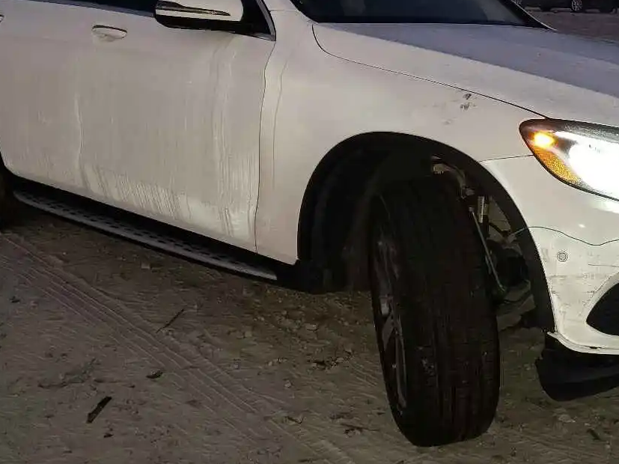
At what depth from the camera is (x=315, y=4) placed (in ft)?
10.5

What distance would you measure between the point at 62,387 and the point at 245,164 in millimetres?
965

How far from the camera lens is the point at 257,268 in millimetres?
3166

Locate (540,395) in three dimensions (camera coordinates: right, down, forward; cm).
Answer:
(80, 56, 316)

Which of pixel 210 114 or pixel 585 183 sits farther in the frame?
pixel 210 114

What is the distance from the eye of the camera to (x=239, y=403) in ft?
10.2

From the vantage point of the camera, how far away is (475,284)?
253cm

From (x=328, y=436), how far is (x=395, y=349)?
0.37 m

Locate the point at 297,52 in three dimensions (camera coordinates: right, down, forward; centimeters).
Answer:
(-4, -59, 300)

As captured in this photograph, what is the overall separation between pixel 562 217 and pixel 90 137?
2127 mm

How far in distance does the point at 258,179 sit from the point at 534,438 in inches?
47.8

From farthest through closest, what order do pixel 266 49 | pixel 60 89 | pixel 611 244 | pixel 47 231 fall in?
pixel 47 231
pixel 60 89
pixel 266 49
pixel 611 244

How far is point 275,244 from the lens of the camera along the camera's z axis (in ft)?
10.2

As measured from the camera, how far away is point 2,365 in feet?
11.2

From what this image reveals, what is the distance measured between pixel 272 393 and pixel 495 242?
940mm

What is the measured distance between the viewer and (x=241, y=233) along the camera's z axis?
3.21 m

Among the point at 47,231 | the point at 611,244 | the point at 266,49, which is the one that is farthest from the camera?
the point at 47,231

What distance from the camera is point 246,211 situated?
316 centimetres

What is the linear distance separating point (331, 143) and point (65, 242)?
2.32m

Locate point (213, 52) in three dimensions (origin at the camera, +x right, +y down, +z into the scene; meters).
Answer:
(-0.34, -0.64, 3.25)

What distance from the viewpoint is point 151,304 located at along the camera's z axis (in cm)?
394

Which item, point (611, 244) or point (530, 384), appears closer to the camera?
point (611, 244)
